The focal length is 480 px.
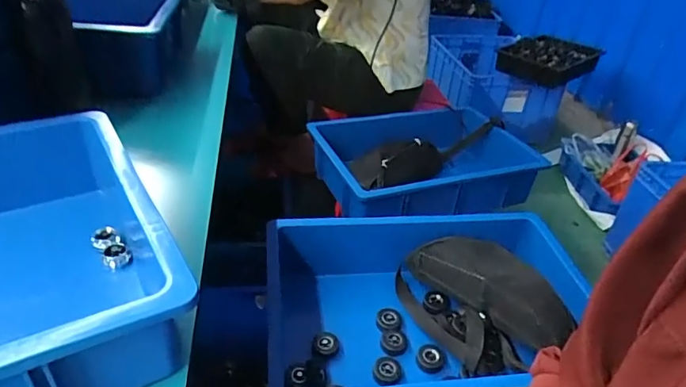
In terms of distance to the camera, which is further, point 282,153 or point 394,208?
point 282,153

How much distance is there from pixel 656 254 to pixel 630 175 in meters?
1.711

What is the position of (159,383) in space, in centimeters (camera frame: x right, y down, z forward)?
(-13.4, 13.9, 35.2)

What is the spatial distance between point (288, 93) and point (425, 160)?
1.266ft

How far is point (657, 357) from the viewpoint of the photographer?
0.262 metres

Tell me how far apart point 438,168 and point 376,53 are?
322mm

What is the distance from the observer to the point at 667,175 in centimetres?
148.9

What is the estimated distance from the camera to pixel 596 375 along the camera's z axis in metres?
0.316

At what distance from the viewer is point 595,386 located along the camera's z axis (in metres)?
0.316

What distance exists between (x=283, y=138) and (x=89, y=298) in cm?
92.3

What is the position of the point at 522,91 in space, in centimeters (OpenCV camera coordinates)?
(86.9, -49.3, 232.3)

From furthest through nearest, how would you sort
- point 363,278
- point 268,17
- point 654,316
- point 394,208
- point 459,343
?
point 268,17
point 394,208
point 363,278
point 459,343
point 654,316

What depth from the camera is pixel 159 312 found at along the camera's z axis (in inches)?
11.67

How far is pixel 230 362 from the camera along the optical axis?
107.4 cm

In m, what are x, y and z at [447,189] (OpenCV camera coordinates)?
(0.195, -0.008, 0.896)

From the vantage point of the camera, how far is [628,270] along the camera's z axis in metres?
0.287

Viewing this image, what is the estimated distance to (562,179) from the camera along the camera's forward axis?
1858mm

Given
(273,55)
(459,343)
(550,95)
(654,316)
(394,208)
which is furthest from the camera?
(550,95)

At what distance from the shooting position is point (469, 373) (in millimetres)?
631

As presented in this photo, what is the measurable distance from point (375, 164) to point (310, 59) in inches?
11.15

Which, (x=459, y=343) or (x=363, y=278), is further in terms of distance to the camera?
(x=363, y=278)

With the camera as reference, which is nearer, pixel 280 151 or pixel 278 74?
pixel 278 74

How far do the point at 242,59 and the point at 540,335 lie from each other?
832 millimetres
